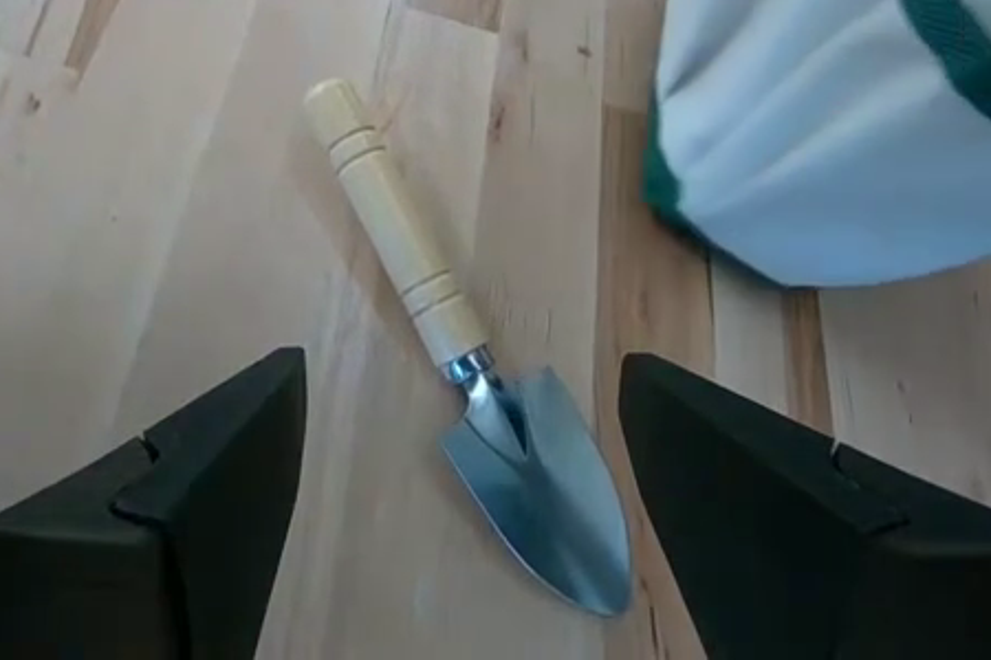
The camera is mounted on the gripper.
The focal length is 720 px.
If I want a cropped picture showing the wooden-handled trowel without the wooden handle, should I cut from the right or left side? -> left
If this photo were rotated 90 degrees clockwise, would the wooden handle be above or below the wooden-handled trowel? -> above
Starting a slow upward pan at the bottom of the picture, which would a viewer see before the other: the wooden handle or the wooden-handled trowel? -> the wooden-handled trowel
